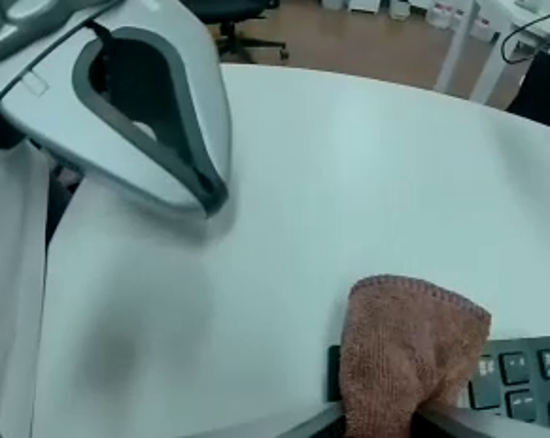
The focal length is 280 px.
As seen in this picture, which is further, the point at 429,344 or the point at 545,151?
the point at 545,151

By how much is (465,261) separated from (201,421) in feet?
0.57

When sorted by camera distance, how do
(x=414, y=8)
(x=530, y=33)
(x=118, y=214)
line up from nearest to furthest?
(x=118, y=214)
(x=530, y=33)
(x=414, y=8)

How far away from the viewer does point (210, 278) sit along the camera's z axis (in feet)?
0.53

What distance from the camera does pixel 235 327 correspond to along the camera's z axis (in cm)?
14.3

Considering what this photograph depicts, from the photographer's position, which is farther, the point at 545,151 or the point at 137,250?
the point at 545,151

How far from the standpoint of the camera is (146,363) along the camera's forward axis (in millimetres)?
137

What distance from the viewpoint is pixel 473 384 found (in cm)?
9.0

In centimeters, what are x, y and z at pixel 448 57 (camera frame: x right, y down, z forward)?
(83.2, -90.0, 124.6)

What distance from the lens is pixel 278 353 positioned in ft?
0.43

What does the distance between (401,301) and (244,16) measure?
1.84m

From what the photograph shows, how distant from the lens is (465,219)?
168mm

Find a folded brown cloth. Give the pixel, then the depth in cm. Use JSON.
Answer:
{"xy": [394, 414], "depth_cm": 8.0}

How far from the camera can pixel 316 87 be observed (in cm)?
26.7

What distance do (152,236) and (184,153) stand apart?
6.7 cm

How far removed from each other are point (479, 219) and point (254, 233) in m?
0.15

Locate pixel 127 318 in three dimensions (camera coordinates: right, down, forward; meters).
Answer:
(-0.083, 0.050, 0.153)

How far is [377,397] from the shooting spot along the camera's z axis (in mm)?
85
